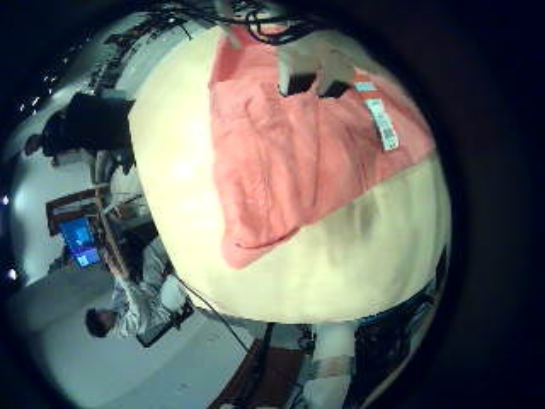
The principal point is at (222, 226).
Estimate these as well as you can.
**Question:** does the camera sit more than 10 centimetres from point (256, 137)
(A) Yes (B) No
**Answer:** B

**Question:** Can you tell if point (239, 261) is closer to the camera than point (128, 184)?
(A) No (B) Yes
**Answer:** B

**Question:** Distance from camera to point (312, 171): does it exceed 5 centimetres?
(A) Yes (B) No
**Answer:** A

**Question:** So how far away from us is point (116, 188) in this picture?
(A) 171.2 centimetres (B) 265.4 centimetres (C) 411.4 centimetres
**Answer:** B

